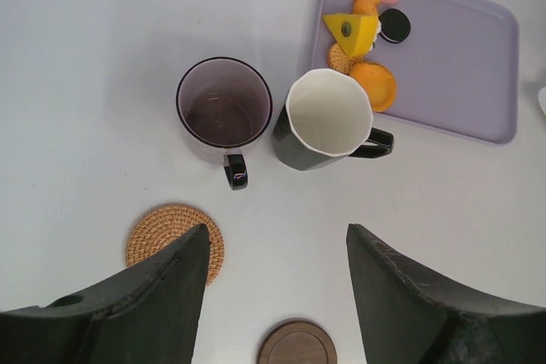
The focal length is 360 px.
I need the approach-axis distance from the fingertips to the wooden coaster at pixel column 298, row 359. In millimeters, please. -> 21 mm
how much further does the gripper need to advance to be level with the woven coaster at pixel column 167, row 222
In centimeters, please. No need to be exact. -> 13 cm
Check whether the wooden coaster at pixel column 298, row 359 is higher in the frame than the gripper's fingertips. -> no
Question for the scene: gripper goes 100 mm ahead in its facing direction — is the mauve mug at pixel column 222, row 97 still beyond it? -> yes
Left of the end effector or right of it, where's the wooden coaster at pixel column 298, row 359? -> right
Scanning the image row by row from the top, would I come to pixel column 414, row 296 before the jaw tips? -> no
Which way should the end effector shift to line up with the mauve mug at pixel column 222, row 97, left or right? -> left
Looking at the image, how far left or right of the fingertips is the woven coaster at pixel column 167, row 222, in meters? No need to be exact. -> 0.12 m left
